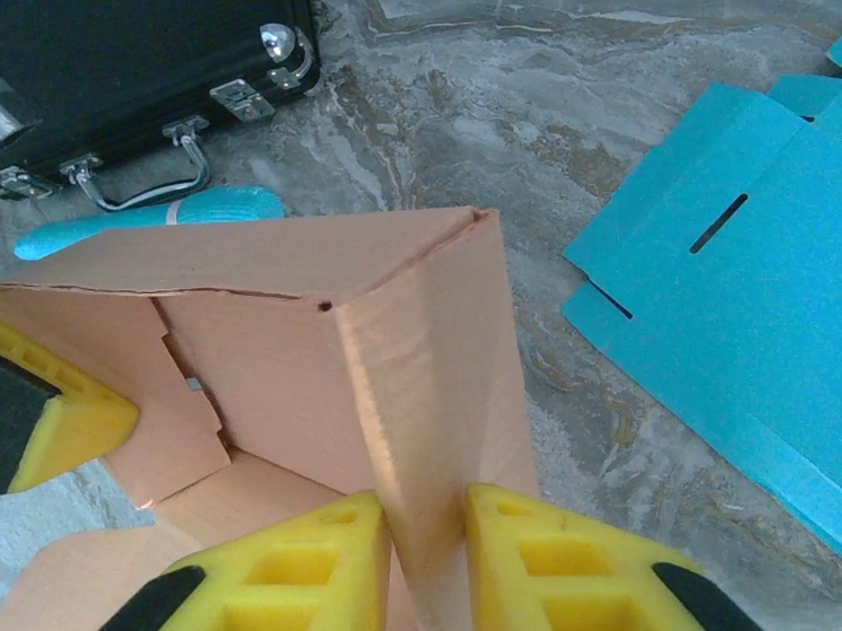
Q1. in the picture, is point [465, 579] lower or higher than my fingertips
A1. Lower.

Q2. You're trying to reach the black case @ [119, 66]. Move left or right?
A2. Left.

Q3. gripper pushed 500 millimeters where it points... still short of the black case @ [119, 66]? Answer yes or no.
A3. No.

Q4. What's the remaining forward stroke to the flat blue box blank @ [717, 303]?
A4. About 6.8 inches.

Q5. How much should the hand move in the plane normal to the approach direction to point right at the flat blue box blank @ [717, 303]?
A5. 6.0 inches to the right and 1.4 inches down.

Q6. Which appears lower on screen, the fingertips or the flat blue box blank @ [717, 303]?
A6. The fingertips.

